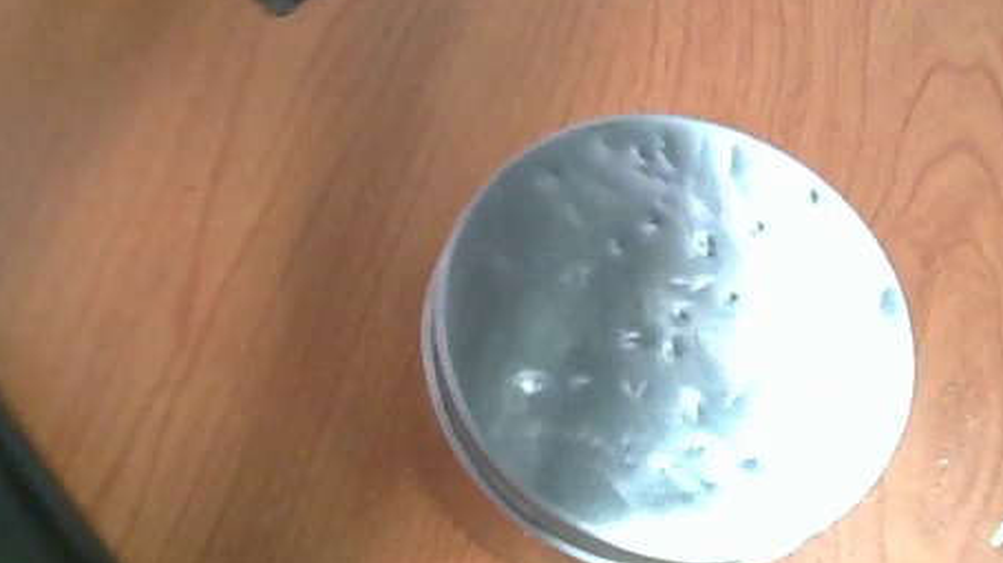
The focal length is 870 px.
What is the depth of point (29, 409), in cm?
21.0
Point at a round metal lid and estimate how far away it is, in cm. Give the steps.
Position in the image: (674, 330)
Endpoints: (434, 297), (912, 382)
Span in pixels = √((912 - 434)² + (382 - 297)²) = 485 px
Real span ≈ 8.1 cm
Depth = focal length × real span / span in pixels = 870 × 8.1 / 485 = 14.5 cm
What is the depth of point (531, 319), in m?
0.15
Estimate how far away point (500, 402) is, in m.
0.14
